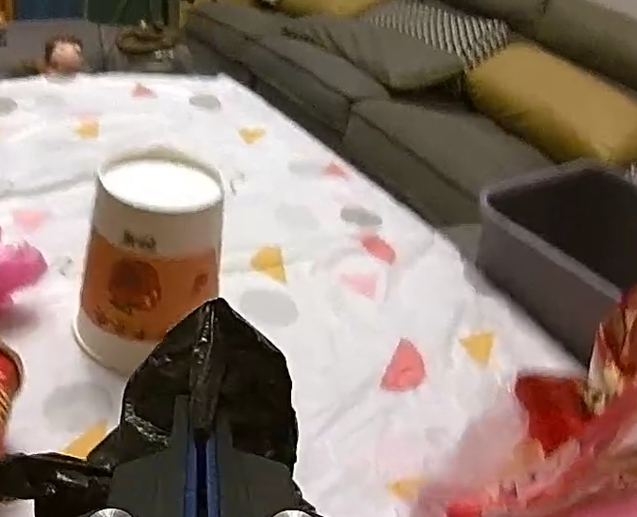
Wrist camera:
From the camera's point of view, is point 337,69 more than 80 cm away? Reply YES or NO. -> YES
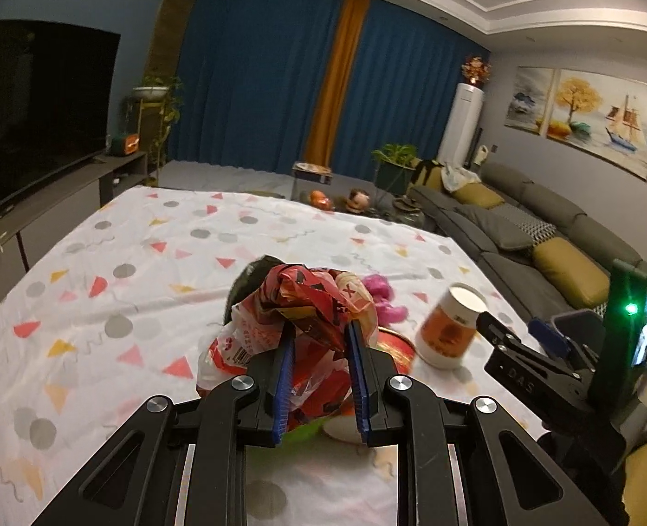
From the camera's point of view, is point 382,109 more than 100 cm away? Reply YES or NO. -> YES
